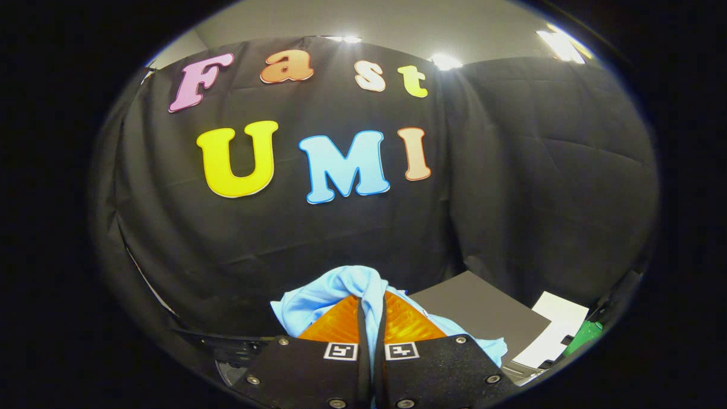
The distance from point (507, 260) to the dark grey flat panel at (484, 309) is 765mm.
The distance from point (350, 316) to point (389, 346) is 40mm.
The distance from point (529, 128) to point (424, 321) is 1075mm.
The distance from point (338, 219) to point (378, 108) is 604mm.
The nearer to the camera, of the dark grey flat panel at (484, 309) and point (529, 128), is the dark grey flat panel at (484, 309).
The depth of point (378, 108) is 802mm.
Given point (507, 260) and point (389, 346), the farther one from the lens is point (507, 260).
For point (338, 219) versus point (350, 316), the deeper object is point (338, 219).
